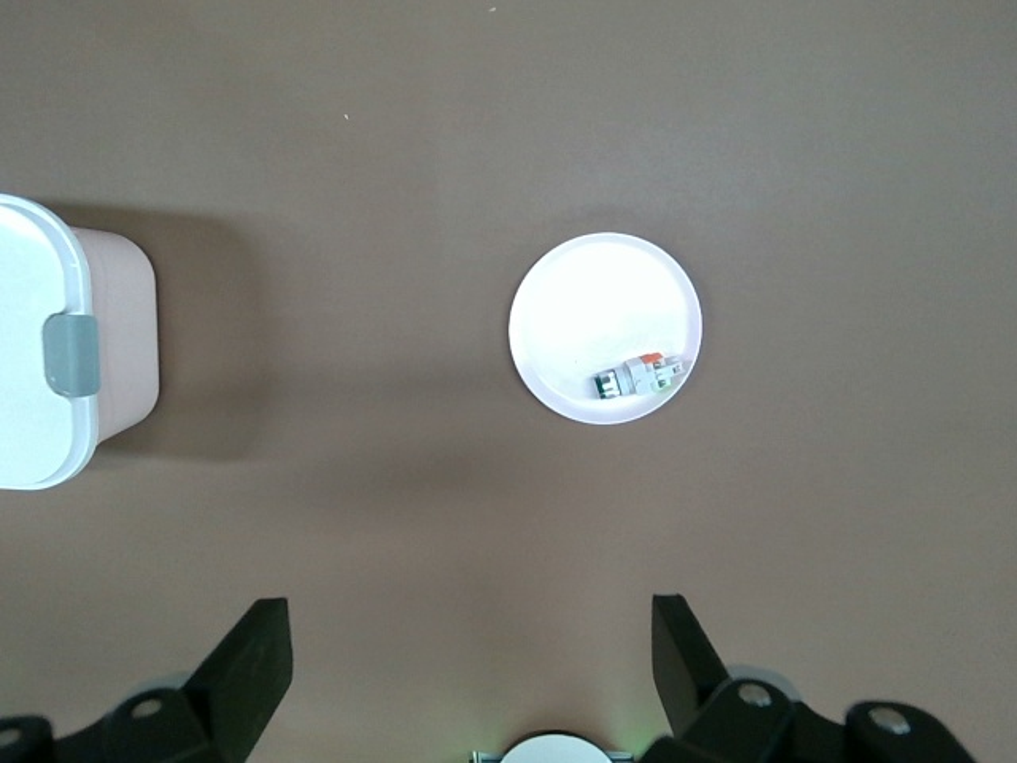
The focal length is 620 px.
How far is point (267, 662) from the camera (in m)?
0.14
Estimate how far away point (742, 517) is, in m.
0.63
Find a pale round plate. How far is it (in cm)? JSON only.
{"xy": [606, 301], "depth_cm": 59.3}
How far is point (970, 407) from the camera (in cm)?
59.8
